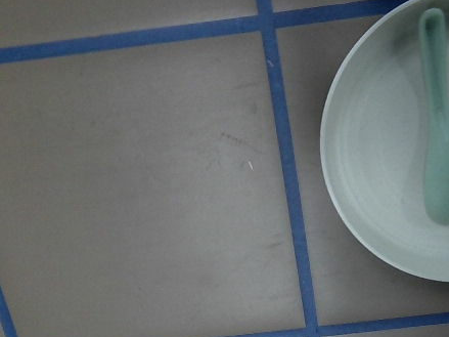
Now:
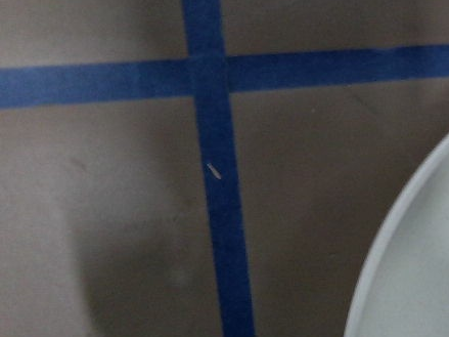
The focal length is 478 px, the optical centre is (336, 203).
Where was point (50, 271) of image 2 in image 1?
[207, 106]
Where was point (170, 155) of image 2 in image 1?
[252, 56]
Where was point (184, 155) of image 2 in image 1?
[258, 56]
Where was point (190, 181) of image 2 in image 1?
[261, 68]
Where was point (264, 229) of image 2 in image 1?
[293, 90]
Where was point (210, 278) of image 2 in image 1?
[270, 112]
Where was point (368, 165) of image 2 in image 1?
[340, 59]
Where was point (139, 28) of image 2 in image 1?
[239, 3]
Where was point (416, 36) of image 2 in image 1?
out of view
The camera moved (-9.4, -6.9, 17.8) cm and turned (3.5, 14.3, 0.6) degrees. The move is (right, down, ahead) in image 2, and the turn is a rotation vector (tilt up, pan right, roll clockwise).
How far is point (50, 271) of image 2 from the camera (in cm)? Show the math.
Same point in image 1: (207, 106)
Lens distortion: small
Corrected for the turn = (207, 106) rotated by (-3.5, -14.3, -0.6) degrees = (68, 130)
Disparity in y = 130 - 271 = -141 px
Pixels from centre = 130 - 203 = -73 px
Depth = (focal length * move down - pixels from centre * move ahead) / disparity = (478 * (-6.9) - (-73) * 17.8) / (-141) = (-3298.2 - (-1299.4)) / (-141) = -1998.8 / (-141) = 14.2 cm
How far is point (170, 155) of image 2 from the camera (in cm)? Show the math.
Same point in image 1: (252, 56)
Lens distortion: small
Corrected for the turn = (252, 56) rotated by (-3.5, -14.3, -0.6) degrees = (122, 79)
Disparity in y = 79 - 155 = -76 px
Pixels from centre = 79 - 203 = -124 px
Depth = (focal length * move down - pixels from centre * move ahead) / disparity = (478 * (-6.9) - (-124) * 17.8) / (-76) = (-3298.2 - (-2207.2)) / (-76) = -1091 / (-76) = 14.4 cm
